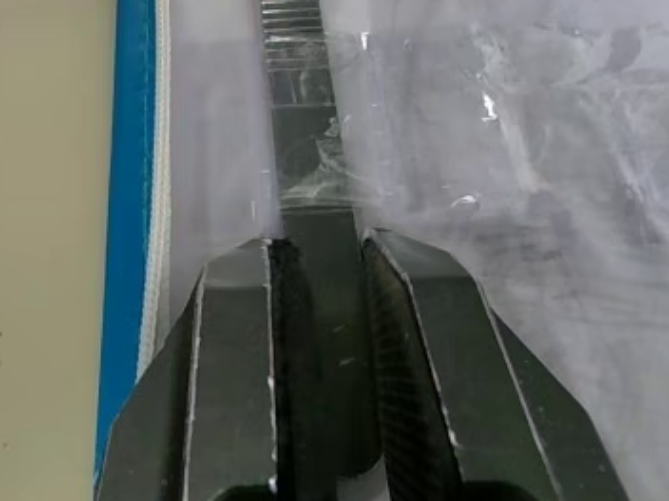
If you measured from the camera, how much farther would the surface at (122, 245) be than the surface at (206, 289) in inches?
0.8 inches.

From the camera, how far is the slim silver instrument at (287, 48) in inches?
4.8 inches.

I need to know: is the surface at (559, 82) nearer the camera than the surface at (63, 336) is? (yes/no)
No.

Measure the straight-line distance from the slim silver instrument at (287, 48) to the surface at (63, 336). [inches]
2.3 inches.

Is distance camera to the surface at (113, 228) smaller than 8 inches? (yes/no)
Yes.

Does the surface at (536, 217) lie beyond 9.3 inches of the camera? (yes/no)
No.

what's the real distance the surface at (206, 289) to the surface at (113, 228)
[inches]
1.2 inches.

